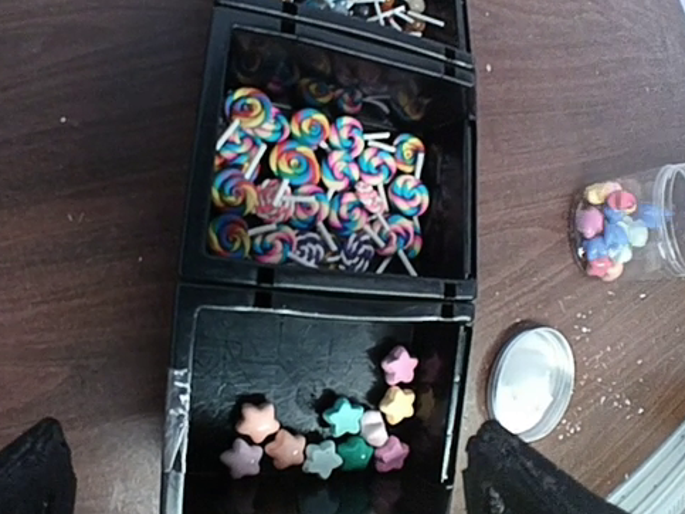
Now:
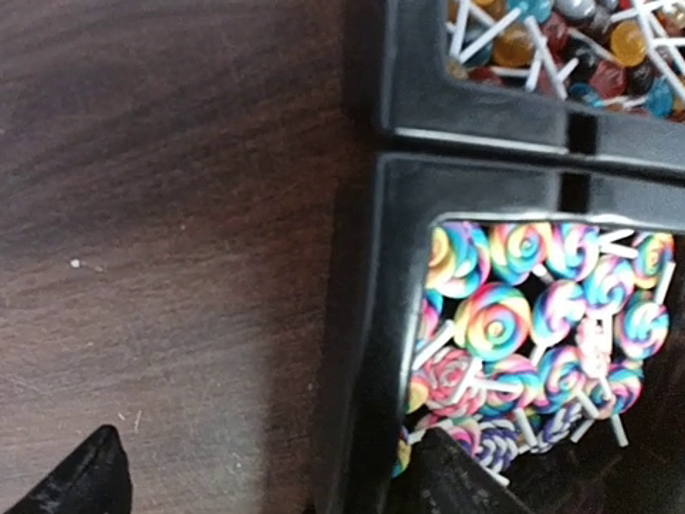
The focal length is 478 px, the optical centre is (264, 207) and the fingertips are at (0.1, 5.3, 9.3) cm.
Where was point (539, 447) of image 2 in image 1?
[344, 261]
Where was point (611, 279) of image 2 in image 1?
[377, 159]
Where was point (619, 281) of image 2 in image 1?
[383, 161]
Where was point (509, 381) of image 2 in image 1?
[309, 196]
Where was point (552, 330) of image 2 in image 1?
[336, 178]
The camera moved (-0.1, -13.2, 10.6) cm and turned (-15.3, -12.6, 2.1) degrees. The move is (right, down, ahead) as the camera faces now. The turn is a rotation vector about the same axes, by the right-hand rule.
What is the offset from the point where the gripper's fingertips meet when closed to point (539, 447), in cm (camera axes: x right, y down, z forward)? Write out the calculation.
In image 1: (344, 261)
Lens distortion: too large to triangulate
Depth by eye ≈ 14.5 cm
Right of the camera ≈ 10.5 cm
Down from the camera ≈ 9.1 cm
Offset = (right, down, depth) - fingertips = (10.5, 9.1, 14.5) - (0.1, 5.3, 9.3) = (10.4, 3.8, 5.2) cm
Between the fingers? no
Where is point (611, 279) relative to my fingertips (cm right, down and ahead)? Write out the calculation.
In image 1: (377, 159)
Lens distortion: significant, but it mostly cancels in the depth
Without the rotation = (377, 159) rotated by (15.3, 12.6, -2.1) degrees = (505, 5)
Disparity in y = 5 - 279 = -274 px
Pixels from centre = 5 - 207 = -202 px
Depth = (focal length × move down - pixels from centre × move ahead) / disparity = (478 × (-13.2) - (-202) × 10.6) / (-274) = (-6309.6 - (-2141.2)) / (-274) = -4168.4 / (-274) = 15.2 cm
Right of the camera ≈ 13.7 cm
Down from the camera ≈ 2.8 cm
Offset = (right, down, depth) - fingertips = (13.7, 2.8, 15.2) - (0.1, 5.3, 9.3) = (13.6, -2.5, 5.9) cm
Between the fingers? no
